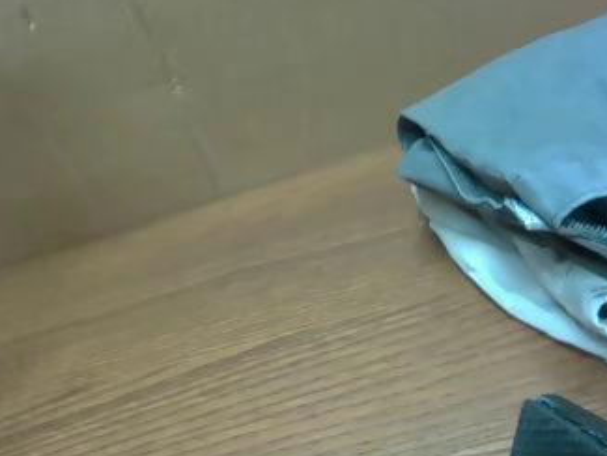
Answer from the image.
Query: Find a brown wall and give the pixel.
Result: (15, 57)
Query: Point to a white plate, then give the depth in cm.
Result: not in frame
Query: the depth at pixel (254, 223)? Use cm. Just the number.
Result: 57.1
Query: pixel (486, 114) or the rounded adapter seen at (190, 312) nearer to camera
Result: no rounded adapter in this image
